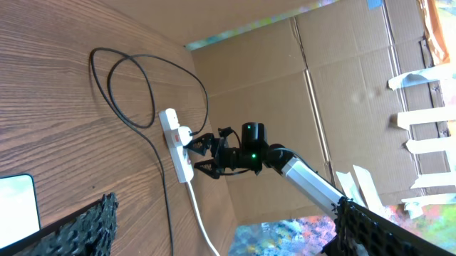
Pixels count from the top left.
Operator: Please report the up or down distance, in the wrist camera image, between the gripper's pointing line and the phone.
Robot: Approximately 5.2 in down.
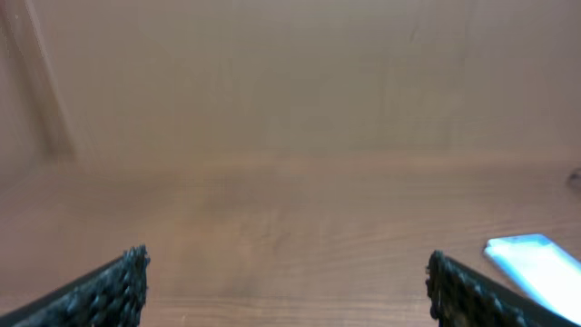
Operator: Please report the up or down distance, in the wrist camera image, between the gripper's pointing line and the phone.
Robot: Approximately 6.5 in down.
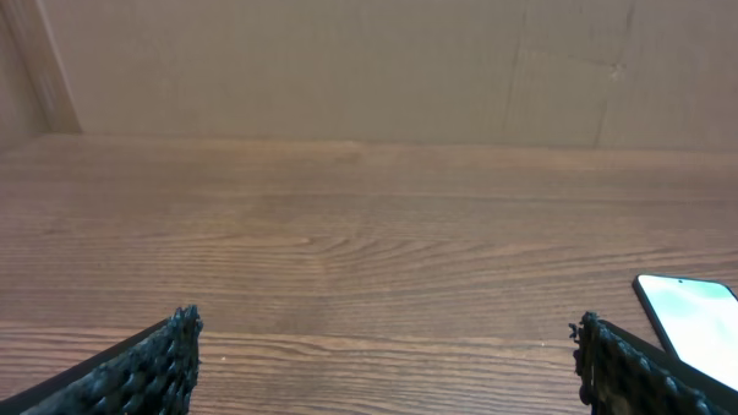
Operator: Please report the up or down distance, in the wrist camera image, between the gripper's pointing line and the phone.
Robot: Approximately 6.0 in down.
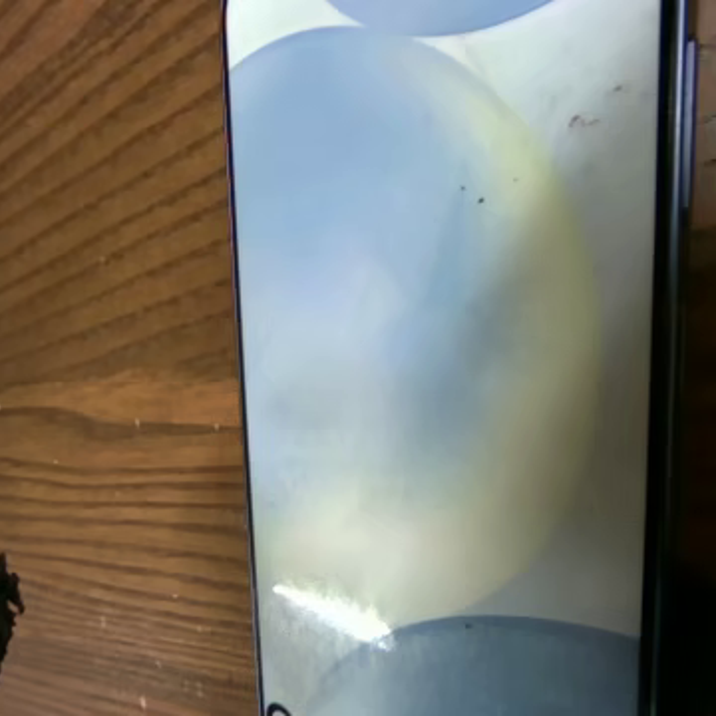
Operator: Please report the up or down distance, in the wrist camera image, between the gripper's pointing line and the phone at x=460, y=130.
Robot: Approximately 2.4 in up.
